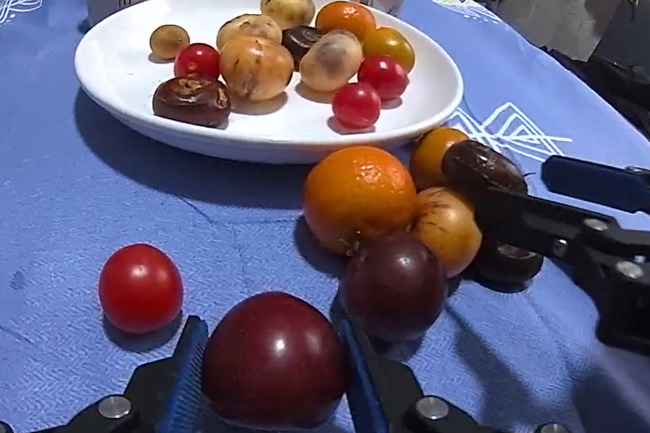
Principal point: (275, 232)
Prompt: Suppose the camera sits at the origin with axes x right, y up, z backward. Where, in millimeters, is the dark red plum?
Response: (1, -34, -96)

